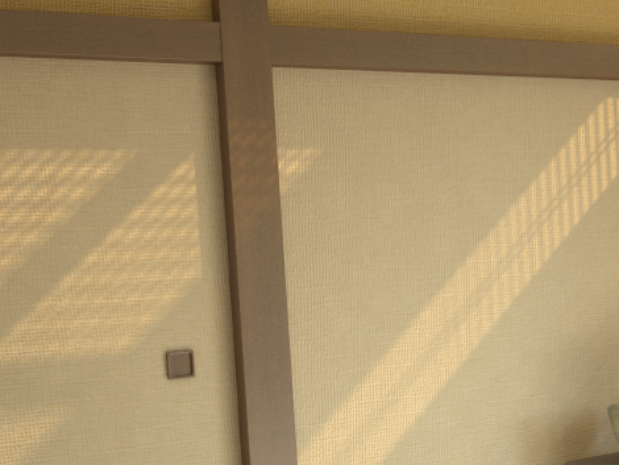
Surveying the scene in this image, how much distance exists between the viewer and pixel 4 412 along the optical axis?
3.97m

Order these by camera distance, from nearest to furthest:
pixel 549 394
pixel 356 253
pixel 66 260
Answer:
1. pixel 66 260
2. pixel 356 253
3. pixel 549 394

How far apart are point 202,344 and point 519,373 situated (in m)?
1.42

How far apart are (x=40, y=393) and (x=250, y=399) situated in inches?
29.1

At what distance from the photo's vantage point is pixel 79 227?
4120 mm

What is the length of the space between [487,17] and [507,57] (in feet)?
0.63

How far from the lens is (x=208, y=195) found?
14.2ft

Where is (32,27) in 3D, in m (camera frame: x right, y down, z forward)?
(-0.91, -0.67, 4.02)

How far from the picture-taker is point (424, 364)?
467 cm

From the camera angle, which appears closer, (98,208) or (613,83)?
(98,208)

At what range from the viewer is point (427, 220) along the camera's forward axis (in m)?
4.72

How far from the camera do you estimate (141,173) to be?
13.9 feet

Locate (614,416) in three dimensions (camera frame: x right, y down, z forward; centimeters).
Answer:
(123, 74, 459)

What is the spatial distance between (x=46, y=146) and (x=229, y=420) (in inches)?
45.9

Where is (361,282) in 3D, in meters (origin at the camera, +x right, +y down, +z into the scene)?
(0.20, 0.20, 4.57)

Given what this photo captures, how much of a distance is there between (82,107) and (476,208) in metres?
1.65

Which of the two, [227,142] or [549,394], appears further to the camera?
[549,394]

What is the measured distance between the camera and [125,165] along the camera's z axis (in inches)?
166

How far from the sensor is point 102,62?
4.20 m

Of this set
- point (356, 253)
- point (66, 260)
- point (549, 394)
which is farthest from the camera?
point (549, 394)

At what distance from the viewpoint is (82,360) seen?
4090 mm

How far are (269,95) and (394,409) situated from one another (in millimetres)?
1313

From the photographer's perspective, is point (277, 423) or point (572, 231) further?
point (572, 231)
